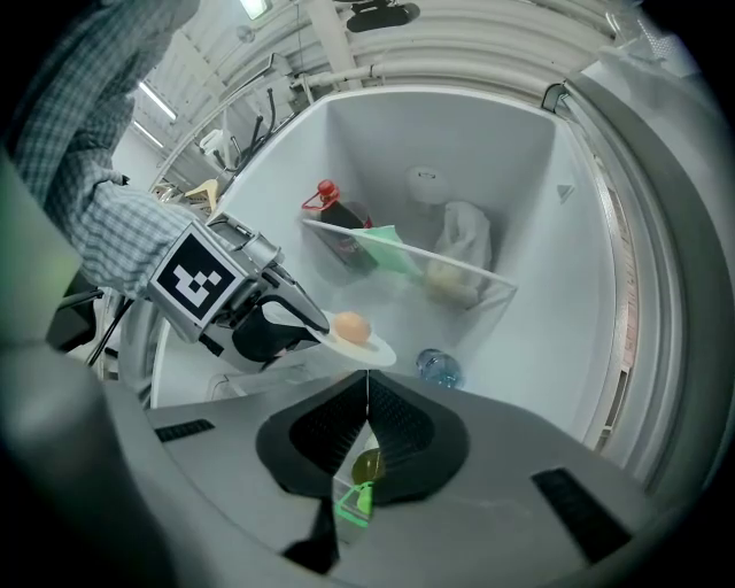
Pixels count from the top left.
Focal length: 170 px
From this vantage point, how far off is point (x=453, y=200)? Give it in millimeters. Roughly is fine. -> approximately 355 millimeters
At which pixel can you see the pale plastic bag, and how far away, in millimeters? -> (x=463, y=254), 329 millimeters
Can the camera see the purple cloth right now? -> no
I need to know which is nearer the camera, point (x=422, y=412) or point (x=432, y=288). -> point (x=422, y=412)
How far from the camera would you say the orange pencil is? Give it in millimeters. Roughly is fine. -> I can't see the orange pencil here.
